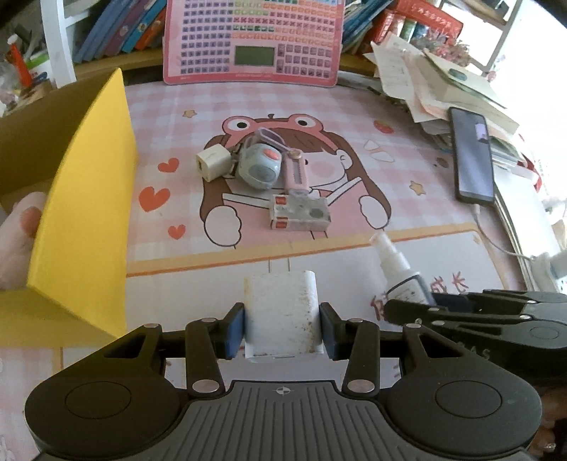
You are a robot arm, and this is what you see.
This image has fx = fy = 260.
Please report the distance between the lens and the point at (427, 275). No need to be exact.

about 25 cm

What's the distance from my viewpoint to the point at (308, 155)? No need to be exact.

about 31 cm

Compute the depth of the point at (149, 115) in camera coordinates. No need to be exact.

about 31 cm

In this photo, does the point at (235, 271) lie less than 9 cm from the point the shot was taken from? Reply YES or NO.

NO

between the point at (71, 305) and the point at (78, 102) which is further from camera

the point at (78, 102)

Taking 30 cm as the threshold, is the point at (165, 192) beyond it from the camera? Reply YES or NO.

NO

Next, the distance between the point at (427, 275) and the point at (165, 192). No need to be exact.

about 29 cm

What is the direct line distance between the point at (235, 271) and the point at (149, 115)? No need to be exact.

about 28 cm

